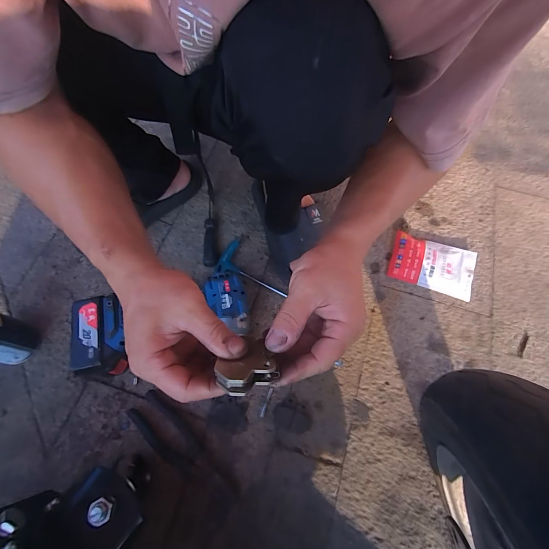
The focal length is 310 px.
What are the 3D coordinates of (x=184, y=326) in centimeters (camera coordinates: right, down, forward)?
(-6.8, 4.0, 23.3)

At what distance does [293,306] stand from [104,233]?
16.8 centimetres

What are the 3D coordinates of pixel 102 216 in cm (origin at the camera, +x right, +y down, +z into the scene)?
(-14.7, -5.0, 26.4)

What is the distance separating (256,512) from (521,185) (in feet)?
2.54

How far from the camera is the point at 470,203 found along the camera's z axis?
24.68 inches

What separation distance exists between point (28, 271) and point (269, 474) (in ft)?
1.73

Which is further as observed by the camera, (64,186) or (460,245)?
(460,245)

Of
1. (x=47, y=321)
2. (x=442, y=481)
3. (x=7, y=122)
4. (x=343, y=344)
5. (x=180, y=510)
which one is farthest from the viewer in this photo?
(x=47, y=321)

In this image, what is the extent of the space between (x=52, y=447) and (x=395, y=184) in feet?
1.85

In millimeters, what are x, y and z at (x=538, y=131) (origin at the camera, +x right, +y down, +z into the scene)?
(603, -327, 704)

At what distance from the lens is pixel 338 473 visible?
433 mm

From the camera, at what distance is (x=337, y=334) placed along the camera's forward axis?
236 mm

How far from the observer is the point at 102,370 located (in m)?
0.42

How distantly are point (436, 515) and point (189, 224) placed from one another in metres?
0.60

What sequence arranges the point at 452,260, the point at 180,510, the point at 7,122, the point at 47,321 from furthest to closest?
the point at 452,260 > the point at 47,321 > the point at 180,510 > the point at 7,122

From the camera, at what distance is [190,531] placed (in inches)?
15.82

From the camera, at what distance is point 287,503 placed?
0.42m

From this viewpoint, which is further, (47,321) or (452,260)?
(452,260)

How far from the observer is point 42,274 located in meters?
0.54

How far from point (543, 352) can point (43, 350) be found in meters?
0.81

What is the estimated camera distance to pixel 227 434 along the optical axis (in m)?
0.45

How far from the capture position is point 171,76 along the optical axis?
1.277 ft

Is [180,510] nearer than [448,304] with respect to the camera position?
Yes
